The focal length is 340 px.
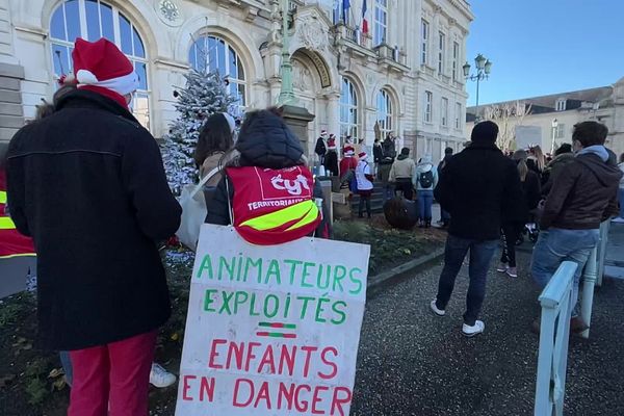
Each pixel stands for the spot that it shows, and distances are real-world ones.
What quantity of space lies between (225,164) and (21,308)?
10.6 ft

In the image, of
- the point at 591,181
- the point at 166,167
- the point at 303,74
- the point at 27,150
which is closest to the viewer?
the point at 27,150

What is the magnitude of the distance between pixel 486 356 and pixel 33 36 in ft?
37.8

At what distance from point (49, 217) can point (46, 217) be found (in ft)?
0.05

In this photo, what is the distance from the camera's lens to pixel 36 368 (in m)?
2.51

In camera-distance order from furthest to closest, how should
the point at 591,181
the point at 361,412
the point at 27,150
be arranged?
the point at 591,181 > the point at 361,412 > the point at 27,150

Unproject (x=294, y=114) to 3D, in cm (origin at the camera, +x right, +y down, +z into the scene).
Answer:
(-43, -232, 855)

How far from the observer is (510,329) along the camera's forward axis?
11.4 feet

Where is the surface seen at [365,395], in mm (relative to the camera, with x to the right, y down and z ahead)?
(391, 1369, 2502)

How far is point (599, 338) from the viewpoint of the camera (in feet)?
10.7

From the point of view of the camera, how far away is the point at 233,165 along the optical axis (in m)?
1.79

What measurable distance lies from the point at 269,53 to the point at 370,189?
26.2 ft

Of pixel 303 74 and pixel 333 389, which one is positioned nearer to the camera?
pixel 333 389

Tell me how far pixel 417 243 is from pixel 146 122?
31.3 ft

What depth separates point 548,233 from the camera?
330 cm

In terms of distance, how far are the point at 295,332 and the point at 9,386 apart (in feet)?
7.58

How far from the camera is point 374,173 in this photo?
17.0m

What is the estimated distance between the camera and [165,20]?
11.0 metres

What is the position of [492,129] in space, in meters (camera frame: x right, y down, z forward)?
(1.67, -0.72, 3.17)

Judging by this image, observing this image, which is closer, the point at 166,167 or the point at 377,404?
the point at 377,404

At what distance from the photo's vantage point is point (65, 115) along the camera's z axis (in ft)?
4.63

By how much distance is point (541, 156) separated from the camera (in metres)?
7.21
